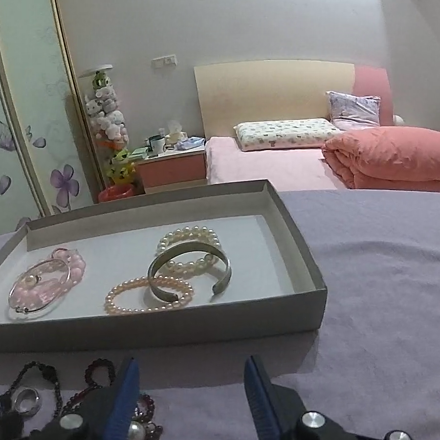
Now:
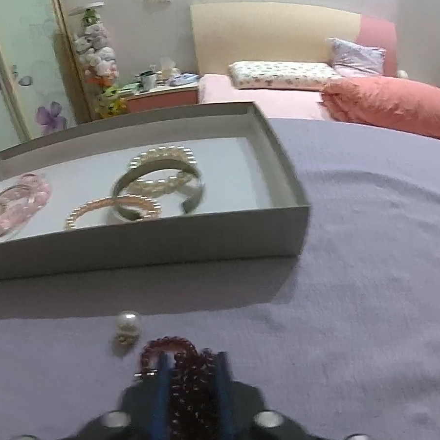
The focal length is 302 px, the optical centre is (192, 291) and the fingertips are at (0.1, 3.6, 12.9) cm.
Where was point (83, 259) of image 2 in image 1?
[128, 339]
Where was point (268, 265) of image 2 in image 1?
[292, 340]
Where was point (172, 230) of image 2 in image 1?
[209, 316]
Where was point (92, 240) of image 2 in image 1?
[137, 323]
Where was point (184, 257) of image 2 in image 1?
[219, 337]
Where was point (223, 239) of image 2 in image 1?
[254, 321]
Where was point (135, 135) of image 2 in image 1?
[161, 213]
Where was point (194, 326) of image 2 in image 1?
[231, 396]
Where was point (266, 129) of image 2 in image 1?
[282, 210]
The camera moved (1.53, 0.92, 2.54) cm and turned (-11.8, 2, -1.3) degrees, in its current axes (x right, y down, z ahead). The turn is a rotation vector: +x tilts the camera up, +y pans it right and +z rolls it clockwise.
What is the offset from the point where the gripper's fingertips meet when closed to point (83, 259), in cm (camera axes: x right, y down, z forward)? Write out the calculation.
In image 1: (128, 339)
Lens distortion: too large to triangulate
Depth by eye ≈ 16.8 cm
Right of the camera ≈ -6.4 cm
Down from the camera ≈ -1.9 cm
Offset = (right, down, depth) - fingertips = (-6.4, -1.9, 16.8) - (0.1, 3.6, 12.9) = (-6.5, -5.5, 3.9) cm
Between the fingers? no
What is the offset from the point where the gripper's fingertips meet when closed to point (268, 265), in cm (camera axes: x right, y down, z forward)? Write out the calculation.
In image 1: (292, 340)
Lens distortion: too large to triangulate
Depth by eye ≈ 16.5 cm
Right of the camera = (x - centre x) * depth / focal length = (268 - 192) * 16.5 / 302 = 4.2 cm
Down from the camera = (y - centre y) * depth / focal length = (265 - 291) * 16.5 / 302 = -1.4 cm
Offset = (right, down, depth) - fingertips = (4.2, -1.4, 16.5) - (0.1, 3.6, 12.9) = (4.1, -5.0, 3.6) cm
Between the fingers? no
